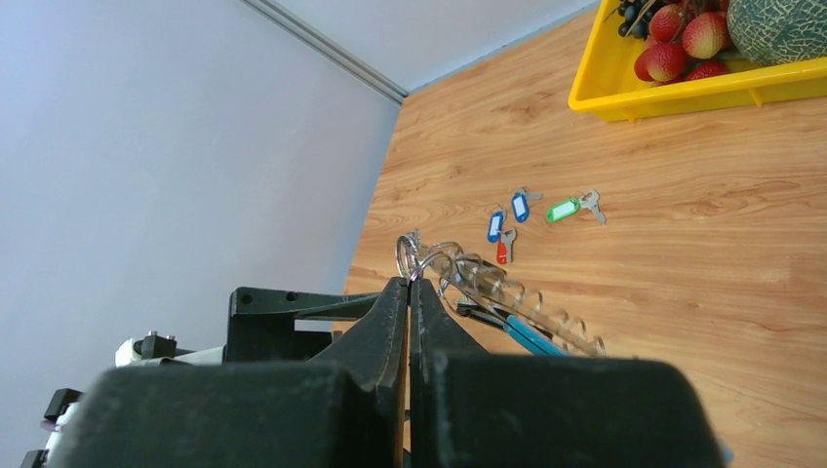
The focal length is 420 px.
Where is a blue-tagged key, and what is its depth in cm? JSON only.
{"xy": [497, 216], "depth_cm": 63.0}
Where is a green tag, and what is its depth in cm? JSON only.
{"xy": [567, 209], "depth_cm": 53.6}
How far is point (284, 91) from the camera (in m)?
0.92
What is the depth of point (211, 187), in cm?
82.9
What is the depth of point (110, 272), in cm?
73.2
